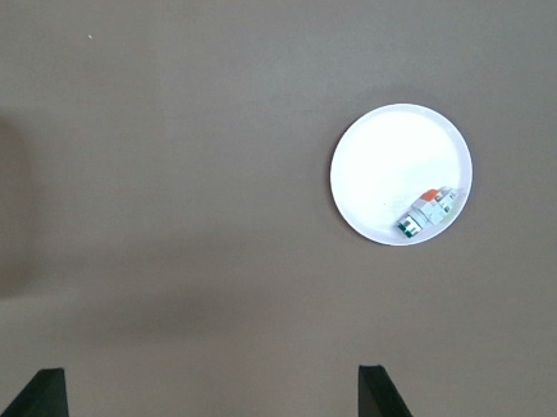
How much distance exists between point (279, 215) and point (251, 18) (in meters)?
0.260

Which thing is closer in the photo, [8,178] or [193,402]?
[8,178]

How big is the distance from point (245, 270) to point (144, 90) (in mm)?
276

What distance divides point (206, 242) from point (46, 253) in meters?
0.219

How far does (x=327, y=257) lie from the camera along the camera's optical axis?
0.678 metres

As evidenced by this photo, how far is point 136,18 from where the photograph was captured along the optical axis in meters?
0.625

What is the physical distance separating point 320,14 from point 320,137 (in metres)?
0.158

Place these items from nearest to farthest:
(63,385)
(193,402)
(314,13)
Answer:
(63,385) → (314,13) → (193,402)

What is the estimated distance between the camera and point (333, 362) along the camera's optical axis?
0.697m

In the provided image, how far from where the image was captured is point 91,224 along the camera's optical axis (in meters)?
0.654

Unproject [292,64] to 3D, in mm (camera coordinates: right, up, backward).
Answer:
(18, 188, -645)

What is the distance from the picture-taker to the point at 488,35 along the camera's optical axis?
25.76 inches

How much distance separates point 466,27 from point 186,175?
41.4 centimetres

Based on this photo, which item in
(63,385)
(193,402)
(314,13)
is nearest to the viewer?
(63,385)

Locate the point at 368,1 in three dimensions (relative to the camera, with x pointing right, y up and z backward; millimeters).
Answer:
(115, 267, -640)

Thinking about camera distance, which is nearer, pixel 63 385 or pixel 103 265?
pixel 63 385

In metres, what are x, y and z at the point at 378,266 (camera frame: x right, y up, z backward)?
(0.134, -0.079, -0.684)

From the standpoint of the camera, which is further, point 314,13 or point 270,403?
point 270,403

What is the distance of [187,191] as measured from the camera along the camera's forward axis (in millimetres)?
656

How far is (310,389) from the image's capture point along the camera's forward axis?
27.54 inches

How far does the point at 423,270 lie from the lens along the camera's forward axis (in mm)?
688

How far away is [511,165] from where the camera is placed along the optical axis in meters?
0.677

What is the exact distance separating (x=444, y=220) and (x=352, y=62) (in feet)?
0.783
